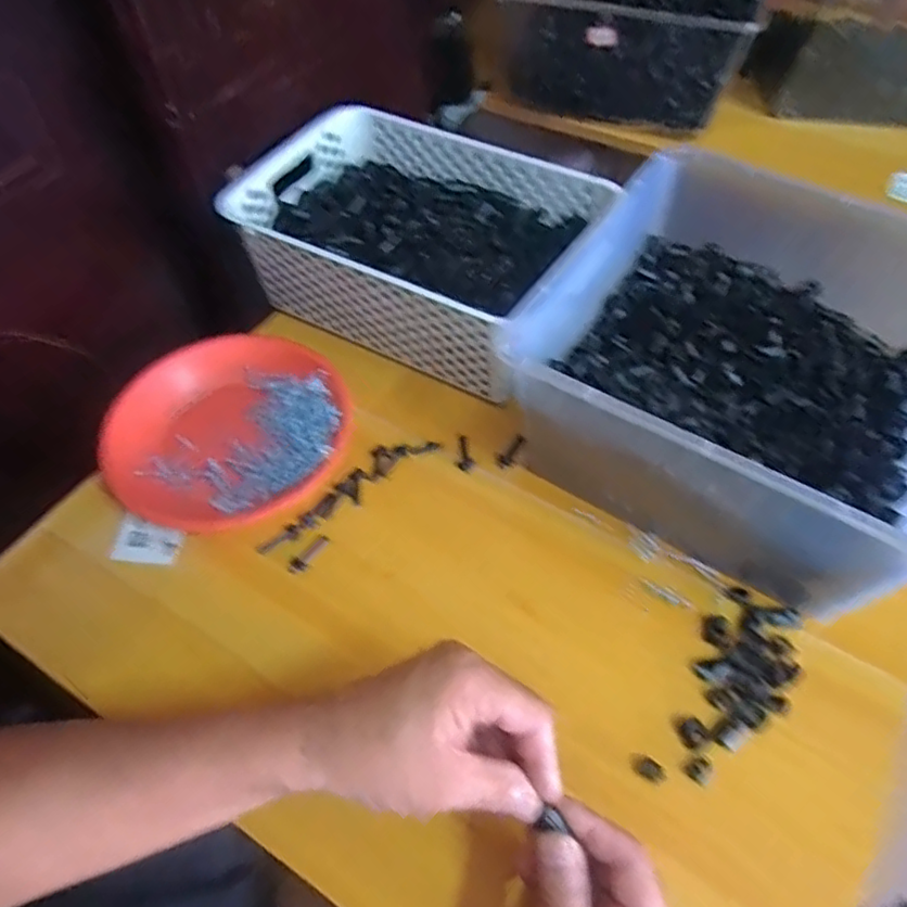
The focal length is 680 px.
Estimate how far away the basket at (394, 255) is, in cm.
63.4
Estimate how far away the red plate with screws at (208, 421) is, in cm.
56.5
